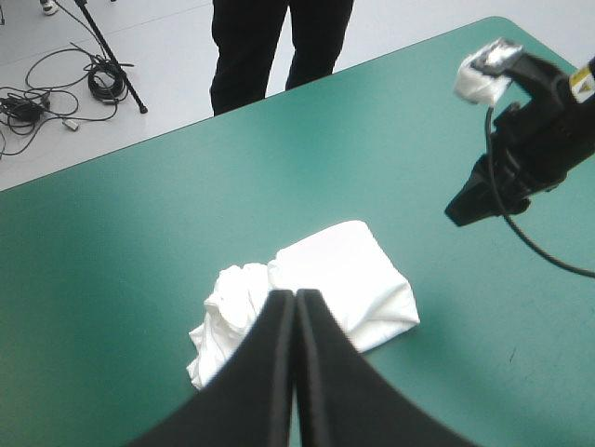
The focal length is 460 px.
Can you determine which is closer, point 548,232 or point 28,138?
point 548,232

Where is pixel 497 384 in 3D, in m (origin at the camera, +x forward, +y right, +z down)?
(0.490, 0.215, 0.194)

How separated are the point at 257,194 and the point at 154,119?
1438 mm

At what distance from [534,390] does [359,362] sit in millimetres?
498

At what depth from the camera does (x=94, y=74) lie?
6.644 ft

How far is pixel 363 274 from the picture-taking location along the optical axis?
52.0 centimetres

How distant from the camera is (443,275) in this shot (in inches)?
22.26

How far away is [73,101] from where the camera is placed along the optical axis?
2.02 metres

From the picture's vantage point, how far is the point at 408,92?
760mm

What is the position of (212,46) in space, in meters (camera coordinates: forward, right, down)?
(2.213, -0.389, -0.741)

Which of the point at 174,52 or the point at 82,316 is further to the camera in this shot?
the point at 174,52

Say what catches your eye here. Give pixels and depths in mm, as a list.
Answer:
- T-shirt [345,279]: 513 mm

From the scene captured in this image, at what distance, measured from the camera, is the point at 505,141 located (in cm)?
37.9

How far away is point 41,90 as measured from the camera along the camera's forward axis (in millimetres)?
2058

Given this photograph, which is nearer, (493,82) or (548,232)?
(493,82)

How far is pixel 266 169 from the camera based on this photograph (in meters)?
0.67

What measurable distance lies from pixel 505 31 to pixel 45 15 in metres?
2.36

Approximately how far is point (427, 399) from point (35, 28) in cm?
257.0
